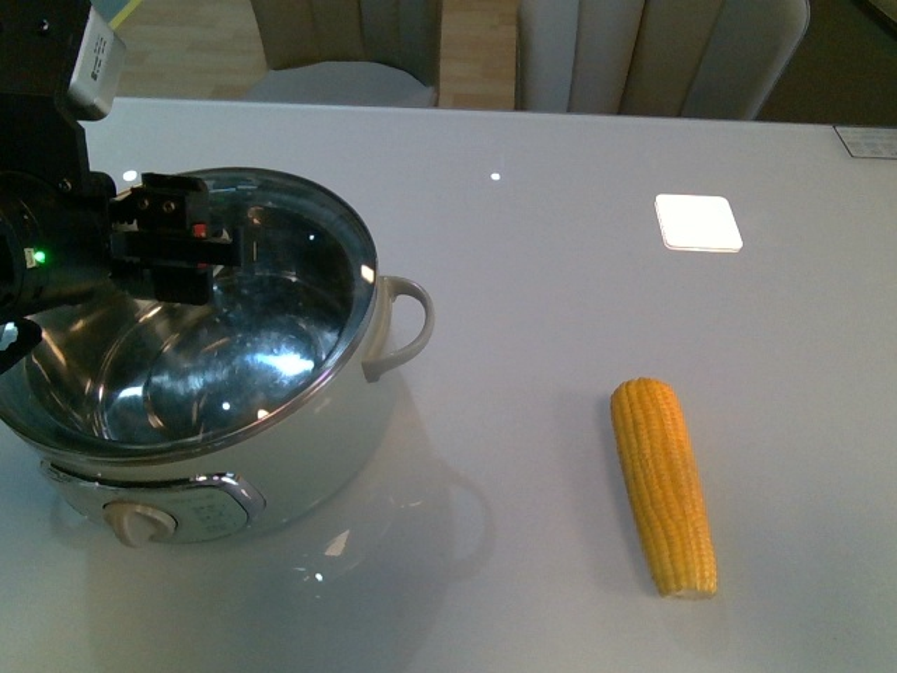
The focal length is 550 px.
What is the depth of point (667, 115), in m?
1.11
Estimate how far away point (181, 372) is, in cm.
43.0
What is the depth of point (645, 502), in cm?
37.8
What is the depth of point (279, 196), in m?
0.41
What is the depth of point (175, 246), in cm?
24.3
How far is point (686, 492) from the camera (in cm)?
36.9
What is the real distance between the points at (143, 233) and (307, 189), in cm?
19.3
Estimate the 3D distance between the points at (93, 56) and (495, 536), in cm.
36.8
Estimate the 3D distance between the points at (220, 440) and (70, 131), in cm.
15.3
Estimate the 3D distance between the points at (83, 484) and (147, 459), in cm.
8.2
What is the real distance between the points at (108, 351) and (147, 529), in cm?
17.4
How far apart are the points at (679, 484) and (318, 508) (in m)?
0.25
